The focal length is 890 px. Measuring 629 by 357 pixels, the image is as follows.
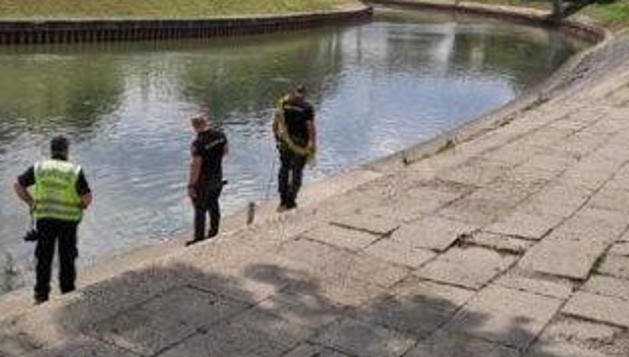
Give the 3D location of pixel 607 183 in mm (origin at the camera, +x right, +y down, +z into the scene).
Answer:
(3073, 54, 9819)

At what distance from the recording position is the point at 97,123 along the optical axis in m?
20.0

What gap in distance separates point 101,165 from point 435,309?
36.2 feet

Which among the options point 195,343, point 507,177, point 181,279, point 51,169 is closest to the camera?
point 195,343

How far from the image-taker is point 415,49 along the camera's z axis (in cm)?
4930

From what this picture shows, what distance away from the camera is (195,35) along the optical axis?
150 ft

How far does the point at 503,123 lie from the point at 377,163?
3429mm

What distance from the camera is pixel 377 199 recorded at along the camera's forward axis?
28.1 ft

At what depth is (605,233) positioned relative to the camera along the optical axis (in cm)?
774

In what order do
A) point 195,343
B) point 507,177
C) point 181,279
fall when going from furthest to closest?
point 507,177, point 181,279, point 195,343

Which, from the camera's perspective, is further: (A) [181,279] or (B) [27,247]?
(B) [27,247]

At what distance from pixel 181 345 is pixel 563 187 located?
227 inches

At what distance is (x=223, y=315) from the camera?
17.4ft

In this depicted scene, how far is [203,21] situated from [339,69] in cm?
1221

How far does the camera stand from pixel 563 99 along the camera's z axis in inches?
736

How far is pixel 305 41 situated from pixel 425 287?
45.9 m

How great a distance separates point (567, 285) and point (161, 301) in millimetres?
2800

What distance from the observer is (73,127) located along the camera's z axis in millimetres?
19185

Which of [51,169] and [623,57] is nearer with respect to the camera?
[51,169]

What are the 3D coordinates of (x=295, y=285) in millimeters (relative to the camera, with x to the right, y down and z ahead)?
(-131, 712, 5948)

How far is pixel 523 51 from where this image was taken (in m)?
52.5

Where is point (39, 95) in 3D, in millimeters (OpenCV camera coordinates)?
(-7426, -2249, 23484)
